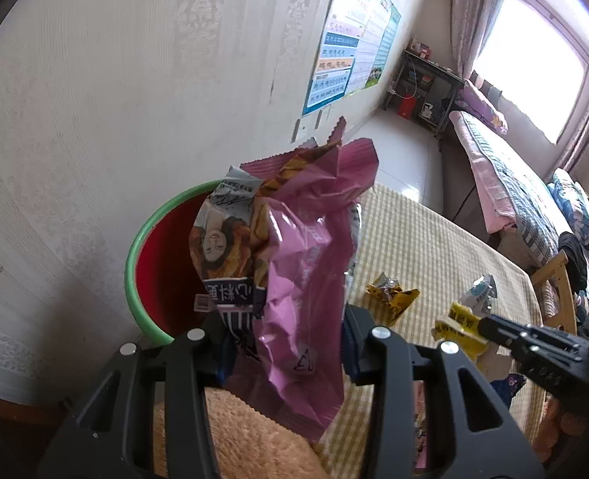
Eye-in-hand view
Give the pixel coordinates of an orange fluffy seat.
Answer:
column 233, row 430
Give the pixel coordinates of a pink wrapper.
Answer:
column 307, row 257
